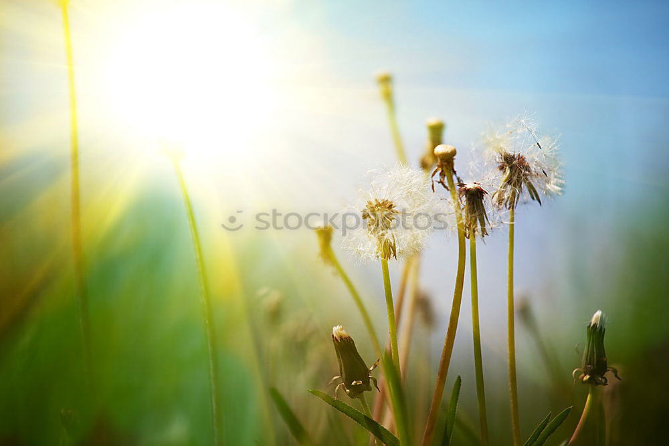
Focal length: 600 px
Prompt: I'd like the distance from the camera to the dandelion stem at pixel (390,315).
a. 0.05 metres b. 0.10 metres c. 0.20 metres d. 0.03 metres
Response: c.

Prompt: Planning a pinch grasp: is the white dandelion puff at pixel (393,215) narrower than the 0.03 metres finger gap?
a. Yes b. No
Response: b.

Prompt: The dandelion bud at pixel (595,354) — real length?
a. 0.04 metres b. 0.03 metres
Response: b.

